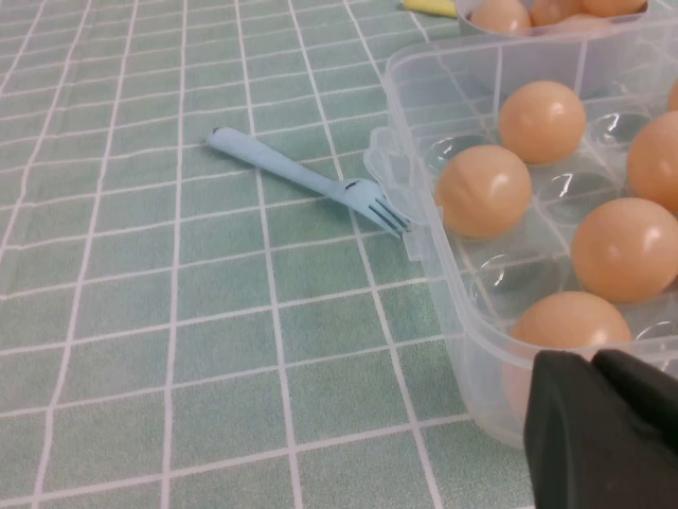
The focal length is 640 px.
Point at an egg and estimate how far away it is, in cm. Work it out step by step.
Pixel: (542, 117)
Edge pixels: (499, 121), (585, 121)
Size in pixels = 585 − 499 = 86 px
Actual size ≈ 4.4 cm
Distance from the camera = focal length × actual size ÷ size in pixels = 640 × 4.4 ÷ 86 = 32.7 cm
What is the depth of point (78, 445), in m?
0.26
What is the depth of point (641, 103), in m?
0.39
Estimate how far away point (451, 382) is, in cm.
26.0
